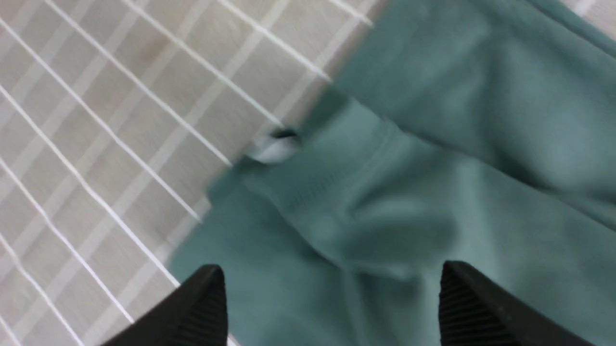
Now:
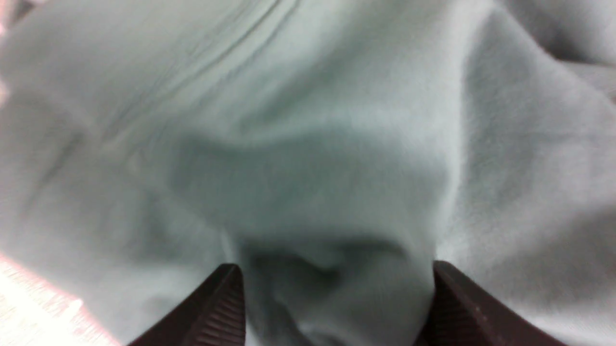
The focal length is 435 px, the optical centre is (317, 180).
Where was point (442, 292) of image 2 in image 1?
on the gripper
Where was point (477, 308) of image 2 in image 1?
on the gripper
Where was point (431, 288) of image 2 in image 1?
on the gripper
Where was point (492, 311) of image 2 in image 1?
on the gripper
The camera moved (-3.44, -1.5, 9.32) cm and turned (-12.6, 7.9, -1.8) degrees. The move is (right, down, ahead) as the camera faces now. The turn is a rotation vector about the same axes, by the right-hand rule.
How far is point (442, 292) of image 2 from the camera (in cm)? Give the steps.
In image 1: it moves with the camera, so can't triangulate
Depth by eye: about 10.0 cm
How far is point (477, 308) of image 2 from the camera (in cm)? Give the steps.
In image 1: it moves with the camera, so can't triangulate
Depth by eye: about 8.8 cm
